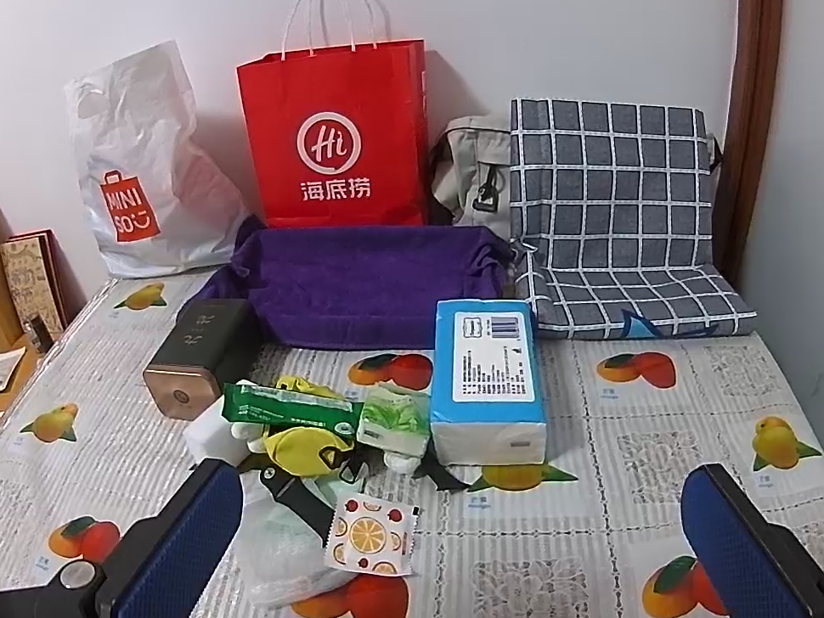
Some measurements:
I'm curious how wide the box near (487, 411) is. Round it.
3 inches
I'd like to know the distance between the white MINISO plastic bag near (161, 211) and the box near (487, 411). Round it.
20 inches
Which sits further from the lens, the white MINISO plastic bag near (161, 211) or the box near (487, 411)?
The white MINISO plastic bag
